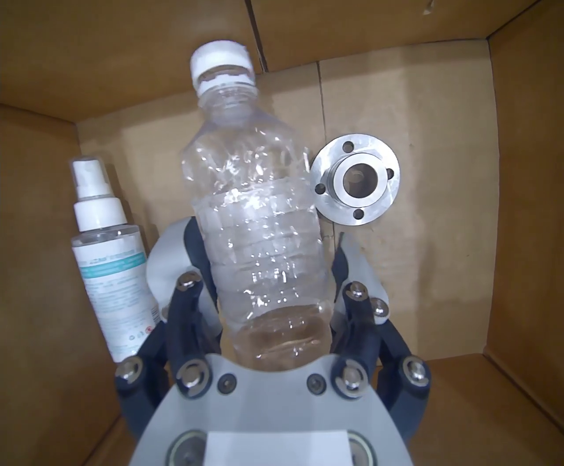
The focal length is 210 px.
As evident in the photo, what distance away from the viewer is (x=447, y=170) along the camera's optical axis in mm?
157

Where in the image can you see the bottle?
(250, 198)

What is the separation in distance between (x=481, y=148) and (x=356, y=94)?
4.17 inches

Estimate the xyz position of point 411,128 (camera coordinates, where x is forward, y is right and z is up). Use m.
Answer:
(0.149, 0.101, 0.078)

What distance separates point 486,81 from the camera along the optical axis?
137 mm

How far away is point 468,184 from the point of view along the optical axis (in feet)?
0.519

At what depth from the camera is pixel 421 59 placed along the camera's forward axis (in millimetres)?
137

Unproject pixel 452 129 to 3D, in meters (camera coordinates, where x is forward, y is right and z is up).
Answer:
(0.148, 0.133, 0.079)

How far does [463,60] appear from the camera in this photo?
135mm

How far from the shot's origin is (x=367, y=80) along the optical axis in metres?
0.142

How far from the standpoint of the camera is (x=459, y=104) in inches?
5.62

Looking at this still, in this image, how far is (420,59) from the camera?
13.7cm

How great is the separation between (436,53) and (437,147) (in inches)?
2.57
